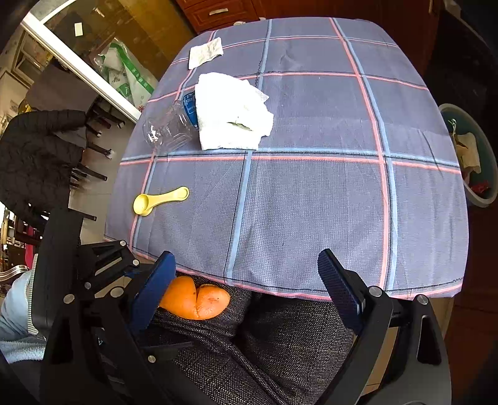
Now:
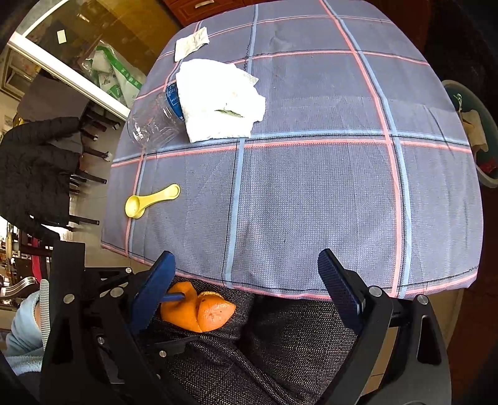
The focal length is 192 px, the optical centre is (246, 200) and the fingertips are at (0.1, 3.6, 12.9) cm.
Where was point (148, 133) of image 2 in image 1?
[162, 136]
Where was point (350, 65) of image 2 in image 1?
[353, 88]
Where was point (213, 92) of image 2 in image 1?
[227, 105]
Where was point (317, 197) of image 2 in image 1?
[313, 207]
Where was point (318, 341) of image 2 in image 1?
[310, 340]
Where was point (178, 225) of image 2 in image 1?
[184, 225]
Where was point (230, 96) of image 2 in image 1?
[242, 110]
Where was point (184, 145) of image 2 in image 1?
[195, 151]
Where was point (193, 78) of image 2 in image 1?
[210, 90]
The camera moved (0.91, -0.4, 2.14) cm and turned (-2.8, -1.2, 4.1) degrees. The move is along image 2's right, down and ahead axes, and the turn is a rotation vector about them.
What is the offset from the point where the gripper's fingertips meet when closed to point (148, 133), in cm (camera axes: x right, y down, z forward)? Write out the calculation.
Same point in image 1: (162, 136)
Lens distortion: too large to triangulate
Depth by eye: about 20.7 cm
Right of the camera: about -12.3 cm
Down from the camera: about -8.4 cm
Offset = (right, down, depth) - fingertips = (-12.3, -8.4, 20.7) - (0.1, 3.6, 12.9) = (-12.4, -12.0, 7.8) cm
Would closing now pinch that exact spot? no
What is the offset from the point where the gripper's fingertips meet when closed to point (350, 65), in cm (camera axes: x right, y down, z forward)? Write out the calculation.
Same point in image 1: (353, 88)
Lens distortion: too large to triangulate
Depth by eye: about 18.3 cm
Right of the camera: about 14.0 cm
Down from the camera: about -18.3 cm
Offset = (right, down, depth) - fingertips = (14.0, -18.3, 18.3) - (0.1, 3.6, 12.9) = (13.9, -21.9, 5.4) cm
Would closing now pinch that exact spot? no
